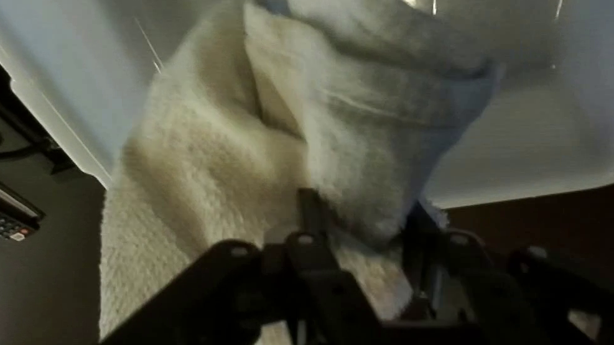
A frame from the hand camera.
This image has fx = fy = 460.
1. Check the photo: how much farther is the spot at pixel (57, 226) than the spot at pixel (471, 15)?
8.2 inches
2. Depth to the spot at pixel (47, 252), please.
23.1 inches
3. Which is farther away in this picture, the spot at pixel (158, 23) or the spot at pixel (185, 314)?
the spot at pixel (158, 23)
4. How far does the camera sit from the spot at pixel (474, 216)?
19.7 inches
5. Guess how far the spot at pixel (346, 286) is from the lens.
3.9 inches
6. Now find how far the spot at pixel (474, 216) is from the spot at pixel (346, 286).
17.2 inches
